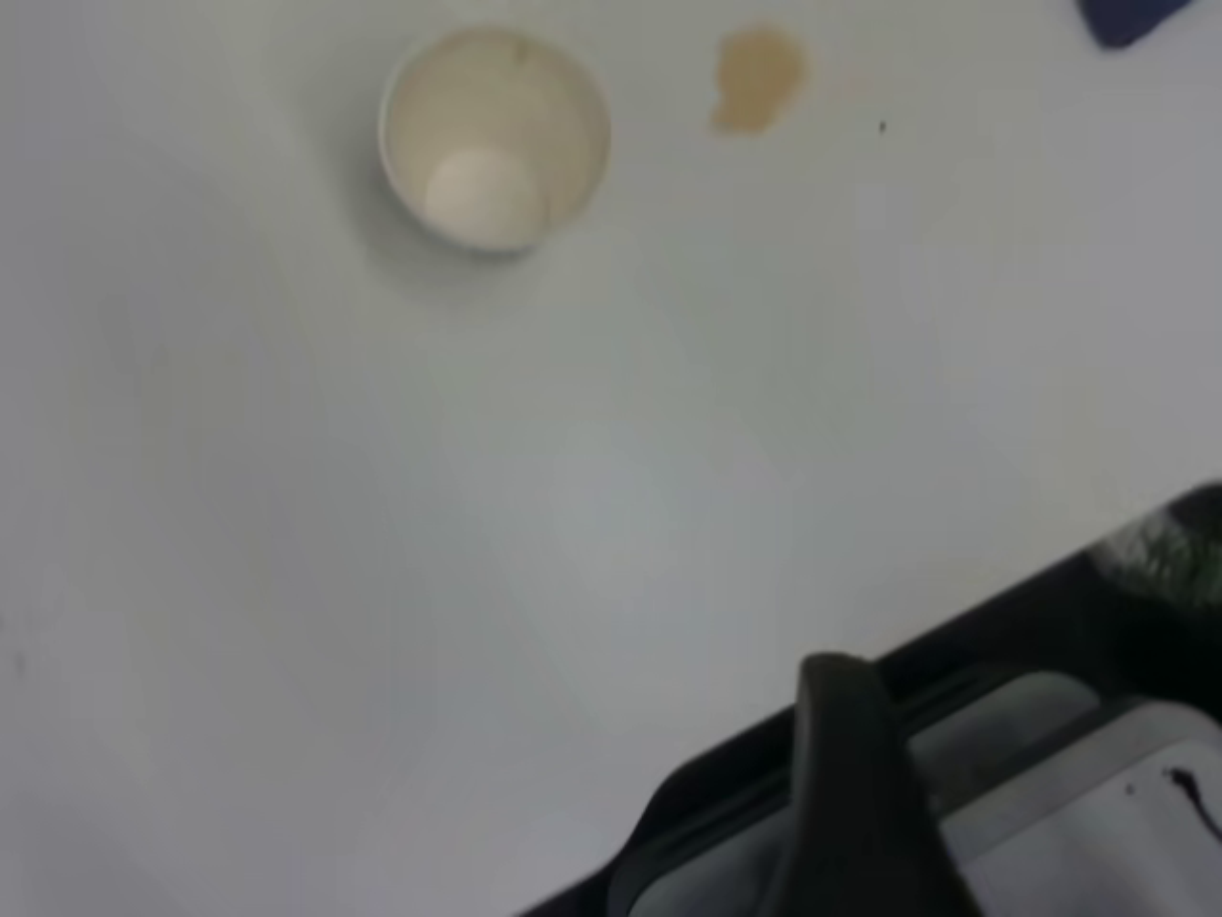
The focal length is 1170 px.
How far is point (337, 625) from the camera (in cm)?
54.5
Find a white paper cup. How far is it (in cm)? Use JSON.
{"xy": [493, 140], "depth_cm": 56.2}
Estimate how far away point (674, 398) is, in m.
0.576
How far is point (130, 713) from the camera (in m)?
0.529
